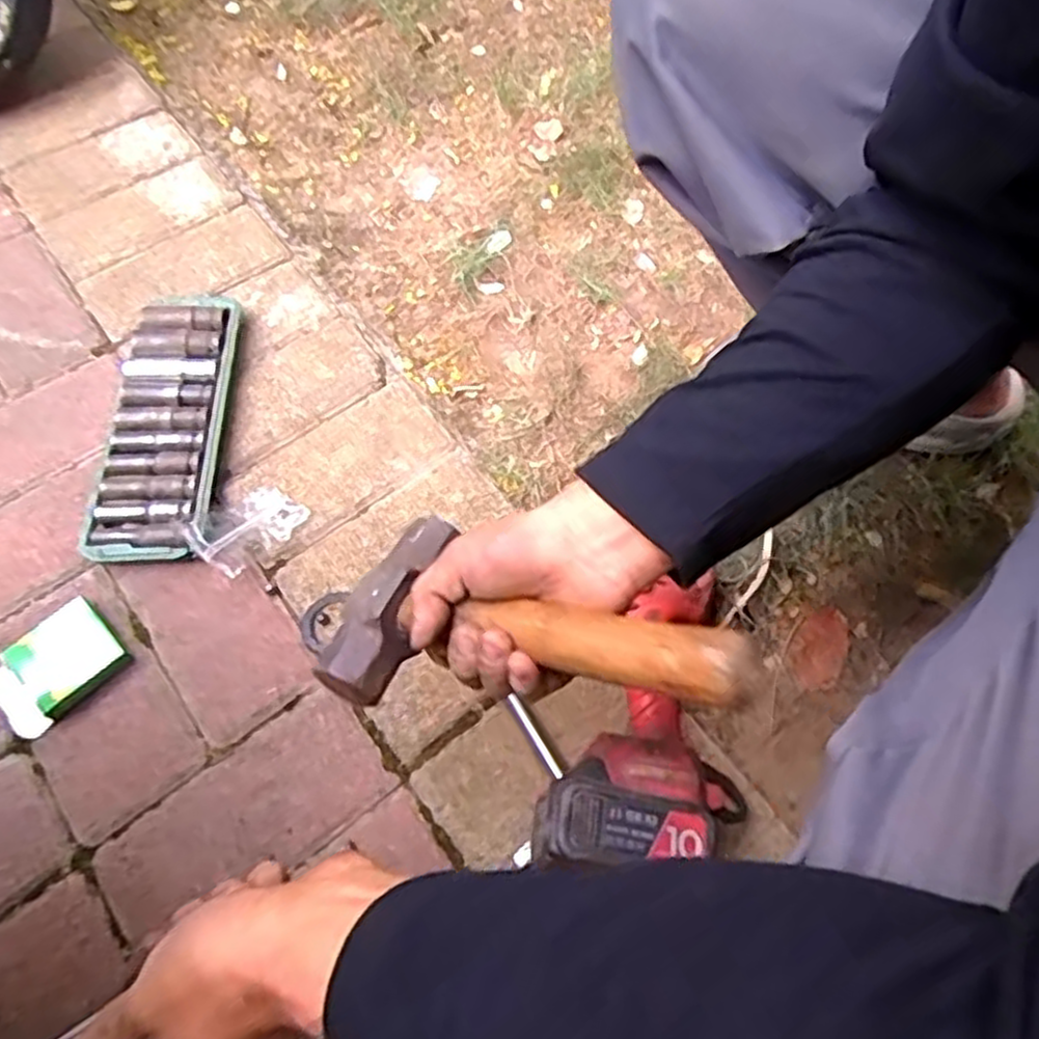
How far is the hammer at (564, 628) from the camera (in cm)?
40.8
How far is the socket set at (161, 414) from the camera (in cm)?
70.7
